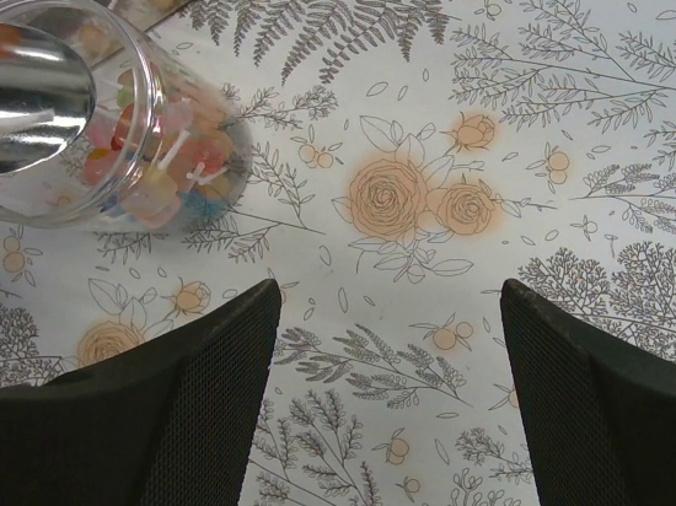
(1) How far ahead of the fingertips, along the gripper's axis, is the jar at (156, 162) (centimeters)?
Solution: around 5.1 cm
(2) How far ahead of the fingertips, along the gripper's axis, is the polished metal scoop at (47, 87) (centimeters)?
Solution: around 5.6 cm
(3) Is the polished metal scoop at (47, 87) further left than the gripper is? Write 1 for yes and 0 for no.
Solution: 1
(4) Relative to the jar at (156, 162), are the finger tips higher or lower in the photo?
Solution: lower
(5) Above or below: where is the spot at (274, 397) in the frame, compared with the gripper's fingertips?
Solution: below
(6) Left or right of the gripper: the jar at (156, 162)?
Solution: left
